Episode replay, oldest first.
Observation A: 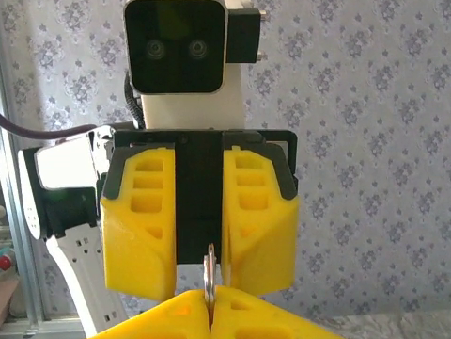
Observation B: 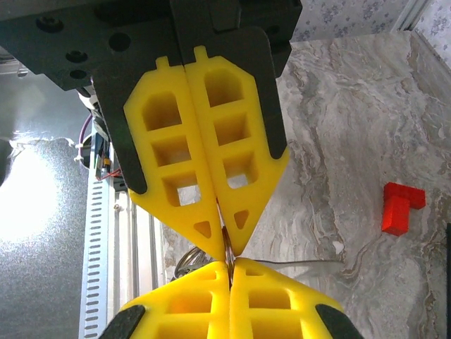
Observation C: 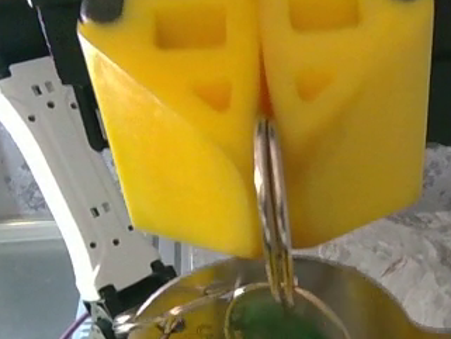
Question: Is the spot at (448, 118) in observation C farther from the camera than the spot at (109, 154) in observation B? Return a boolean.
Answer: False

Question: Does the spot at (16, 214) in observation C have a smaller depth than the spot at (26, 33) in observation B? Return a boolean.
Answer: False

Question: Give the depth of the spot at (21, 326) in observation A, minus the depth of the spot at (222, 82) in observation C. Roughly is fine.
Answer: 68 centimeters

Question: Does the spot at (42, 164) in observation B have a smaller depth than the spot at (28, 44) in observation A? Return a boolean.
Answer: True

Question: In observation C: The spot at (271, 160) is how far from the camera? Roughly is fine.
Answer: About 6 centimeters

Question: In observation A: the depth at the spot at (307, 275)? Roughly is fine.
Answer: About 82 centimeters

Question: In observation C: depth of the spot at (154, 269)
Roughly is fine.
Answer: About 48 centimeters

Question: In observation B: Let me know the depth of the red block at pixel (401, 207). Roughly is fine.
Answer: About 47 centimeters

